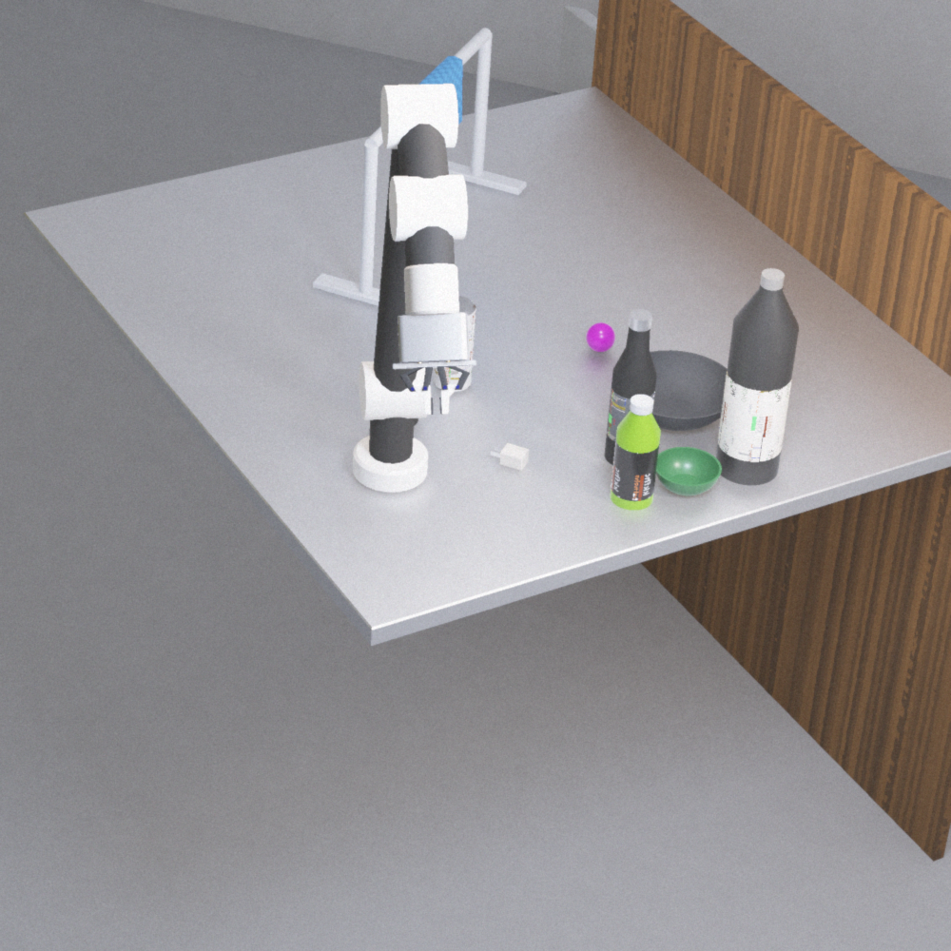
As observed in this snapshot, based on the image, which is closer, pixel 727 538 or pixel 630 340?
pixel 630 340

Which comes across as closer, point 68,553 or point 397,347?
point 397,347

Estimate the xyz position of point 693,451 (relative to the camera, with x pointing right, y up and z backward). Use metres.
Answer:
(0.299, 0.033, -3.854)

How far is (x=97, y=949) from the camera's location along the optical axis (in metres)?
4.204

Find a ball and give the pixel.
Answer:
[600,337]

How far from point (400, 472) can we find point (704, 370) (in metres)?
0.513

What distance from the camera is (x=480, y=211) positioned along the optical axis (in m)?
4.416

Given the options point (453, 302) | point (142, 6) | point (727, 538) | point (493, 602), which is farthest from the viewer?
point (142, 6)

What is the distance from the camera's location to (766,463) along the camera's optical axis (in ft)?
12.575

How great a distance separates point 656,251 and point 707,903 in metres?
1.013

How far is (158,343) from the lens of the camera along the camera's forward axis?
4054 millimetres

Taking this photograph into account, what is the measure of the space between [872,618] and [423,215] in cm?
141.7

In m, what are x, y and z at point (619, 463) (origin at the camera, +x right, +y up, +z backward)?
(0.192, 0.016, -3.754)

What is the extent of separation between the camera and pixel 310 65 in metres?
6.574

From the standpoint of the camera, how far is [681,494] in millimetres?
3801

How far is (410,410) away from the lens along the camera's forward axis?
146.68 inches

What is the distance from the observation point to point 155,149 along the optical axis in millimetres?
6203

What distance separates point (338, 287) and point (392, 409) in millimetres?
512

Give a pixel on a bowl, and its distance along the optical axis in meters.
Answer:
[687,390], 4.016 meters
